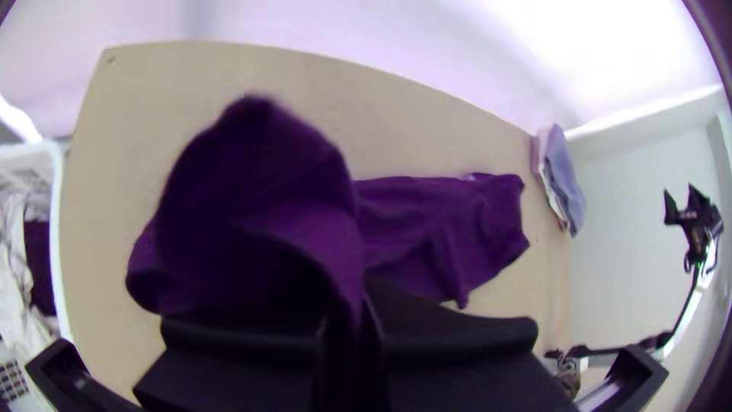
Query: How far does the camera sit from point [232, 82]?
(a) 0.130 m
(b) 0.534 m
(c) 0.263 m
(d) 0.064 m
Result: c
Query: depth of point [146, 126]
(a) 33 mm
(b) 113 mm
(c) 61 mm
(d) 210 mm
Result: d
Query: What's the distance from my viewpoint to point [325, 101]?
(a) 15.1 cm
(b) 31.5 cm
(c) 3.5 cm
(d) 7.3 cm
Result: b
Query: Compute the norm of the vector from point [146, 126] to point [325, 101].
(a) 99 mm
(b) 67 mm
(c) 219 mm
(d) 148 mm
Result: c
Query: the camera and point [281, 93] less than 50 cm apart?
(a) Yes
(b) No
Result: a
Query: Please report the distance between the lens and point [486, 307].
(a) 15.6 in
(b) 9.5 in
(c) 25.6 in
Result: a
